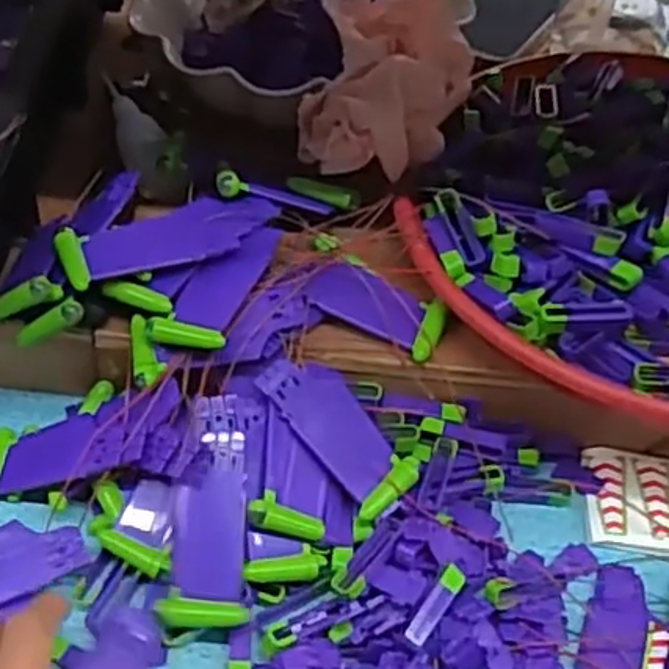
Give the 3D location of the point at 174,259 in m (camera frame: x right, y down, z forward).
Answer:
(-0.082, -0.039, 0.458)

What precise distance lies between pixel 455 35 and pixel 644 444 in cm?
26.2

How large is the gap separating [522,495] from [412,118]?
214mm

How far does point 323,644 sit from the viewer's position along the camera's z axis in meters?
0.41

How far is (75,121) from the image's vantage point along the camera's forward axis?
0.58m

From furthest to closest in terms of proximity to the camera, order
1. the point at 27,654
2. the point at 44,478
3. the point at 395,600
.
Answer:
the point at 44,478 → the point at 395,600 → the point at 27,654

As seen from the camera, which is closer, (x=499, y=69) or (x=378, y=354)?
(x=378, y=354)

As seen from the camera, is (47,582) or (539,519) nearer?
(47,582)

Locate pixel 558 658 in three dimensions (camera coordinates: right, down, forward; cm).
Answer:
(10.5, 15.2, 42.2)

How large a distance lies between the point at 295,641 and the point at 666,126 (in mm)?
372

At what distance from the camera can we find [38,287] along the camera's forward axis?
43.5cm

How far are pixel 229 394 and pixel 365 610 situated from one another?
123 mm

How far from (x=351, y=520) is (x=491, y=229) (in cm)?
16.7

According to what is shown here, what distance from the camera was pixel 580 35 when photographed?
676 millimetres

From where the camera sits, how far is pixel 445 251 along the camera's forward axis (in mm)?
485

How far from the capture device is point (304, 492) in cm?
43.2

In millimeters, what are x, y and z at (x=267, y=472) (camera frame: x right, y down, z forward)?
(-33, 66, 428)

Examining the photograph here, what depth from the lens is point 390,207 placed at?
50.5cm

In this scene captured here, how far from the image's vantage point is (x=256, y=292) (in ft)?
1.50

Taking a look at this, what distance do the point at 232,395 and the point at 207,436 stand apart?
0.03 metres

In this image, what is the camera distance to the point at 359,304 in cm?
46.7

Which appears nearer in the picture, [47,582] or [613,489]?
[47,582]

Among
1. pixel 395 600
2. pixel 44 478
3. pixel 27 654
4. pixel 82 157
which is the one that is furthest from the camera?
pixel 82 157
